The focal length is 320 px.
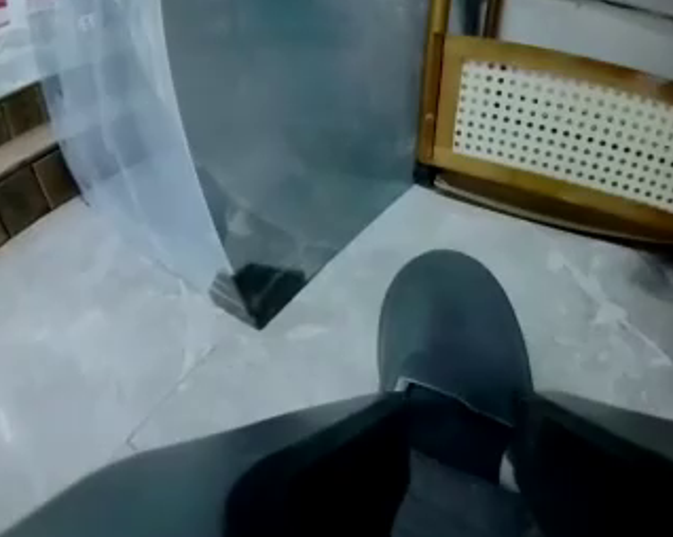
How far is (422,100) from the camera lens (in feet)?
1.067

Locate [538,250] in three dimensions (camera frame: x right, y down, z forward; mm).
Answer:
(214, -16, 296)

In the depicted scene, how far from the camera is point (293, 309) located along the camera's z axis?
0.289m

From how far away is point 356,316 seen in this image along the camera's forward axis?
27.3cm

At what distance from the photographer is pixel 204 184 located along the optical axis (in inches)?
7.58

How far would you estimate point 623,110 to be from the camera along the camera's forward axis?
0.191m

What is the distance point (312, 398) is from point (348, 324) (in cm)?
6.7

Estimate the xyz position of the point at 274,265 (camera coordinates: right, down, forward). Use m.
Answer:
(-0.049, -0.002, 0.265)

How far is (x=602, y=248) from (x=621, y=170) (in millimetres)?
101

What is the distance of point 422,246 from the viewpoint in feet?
1.072

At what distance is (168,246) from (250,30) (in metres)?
0.200

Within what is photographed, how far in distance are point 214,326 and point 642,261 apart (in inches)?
17.54

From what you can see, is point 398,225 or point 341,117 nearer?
point 341,117

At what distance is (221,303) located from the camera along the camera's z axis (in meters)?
0.289

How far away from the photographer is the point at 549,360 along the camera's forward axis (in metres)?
0.205

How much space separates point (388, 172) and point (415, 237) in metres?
0.084

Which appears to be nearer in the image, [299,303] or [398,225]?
[299,303]

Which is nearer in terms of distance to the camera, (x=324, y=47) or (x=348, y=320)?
(x=324, y=47)

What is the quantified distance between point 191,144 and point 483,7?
534 millimetres

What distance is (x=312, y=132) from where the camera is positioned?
243 mm

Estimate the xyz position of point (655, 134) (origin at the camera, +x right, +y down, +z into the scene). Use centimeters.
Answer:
(28.7, -12.5, 18.0)
